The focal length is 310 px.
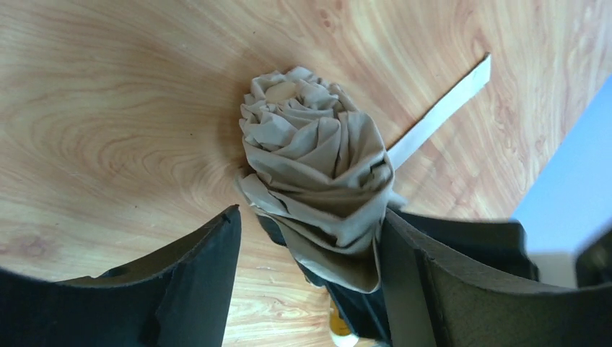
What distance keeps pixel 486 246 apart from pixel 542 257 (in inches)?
1.43

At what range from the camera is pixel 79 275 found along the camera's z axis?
0.141 m

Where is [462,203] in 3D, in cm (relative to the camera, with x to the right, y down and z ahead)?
(21.0, 3.8, 43.3)

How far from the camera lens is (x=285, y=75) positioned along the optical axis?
15.4cm

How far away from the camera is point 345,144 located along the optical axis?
0.417 feet

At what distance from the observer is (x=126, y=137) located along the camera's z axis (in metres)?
0.128

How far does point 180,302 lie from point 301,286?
0.199 meters

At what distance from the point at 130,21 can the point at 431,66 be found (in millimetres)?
206

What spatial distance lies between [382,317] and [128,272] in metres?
0.160

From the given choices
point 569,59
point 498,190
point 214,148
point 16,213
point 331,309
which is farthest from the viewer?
point 498,190

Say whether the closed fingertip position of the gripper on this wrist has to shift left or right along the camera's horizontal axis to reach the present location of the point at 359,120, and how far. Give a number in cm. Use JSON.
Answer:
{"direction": "right", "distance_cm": 2.1}

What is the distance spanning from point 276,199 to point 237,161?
0.157 feet

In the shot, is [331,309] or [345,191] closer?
[345,191]

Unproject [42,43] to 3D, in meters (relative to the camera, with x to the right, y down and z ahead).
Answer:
(-0.087, -0.043, 0.099)

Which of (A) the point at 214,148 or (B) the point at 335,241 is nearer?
(B) the point at 335,241

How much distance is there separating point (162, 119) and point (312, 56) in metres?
0.083

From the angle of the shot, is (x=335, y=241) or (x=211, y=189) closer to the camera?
(x=335, y=241)

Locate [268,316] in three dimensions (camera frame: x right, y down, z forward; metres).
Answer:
(-0.035, 0.114, 0.254)

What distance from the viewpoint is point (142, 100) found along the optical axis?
4.92 inches

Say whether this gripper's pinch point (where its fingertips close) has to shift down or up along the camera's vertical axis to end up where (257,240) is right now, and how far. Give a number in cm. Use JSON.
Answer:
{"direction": "down", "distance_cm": 2.4}

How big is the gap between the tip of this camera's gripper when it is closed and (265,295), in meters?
0.121

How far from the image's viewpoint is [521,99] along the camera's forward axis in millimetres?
395

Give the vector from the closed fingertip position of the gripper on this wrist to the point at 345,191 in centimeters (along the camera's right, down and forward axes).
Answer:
(1.5, -1.2, -2.5)

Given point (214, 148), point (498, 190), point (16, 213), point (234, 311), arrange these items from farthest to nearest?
point (498, 190)
point (234, 311)
point (214, 148)
point (16, 213)

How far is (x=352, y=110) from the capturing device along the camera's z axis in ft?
0.451

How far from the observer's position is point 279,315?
0.867 ft

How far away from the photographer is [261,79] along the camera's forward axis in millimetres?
146
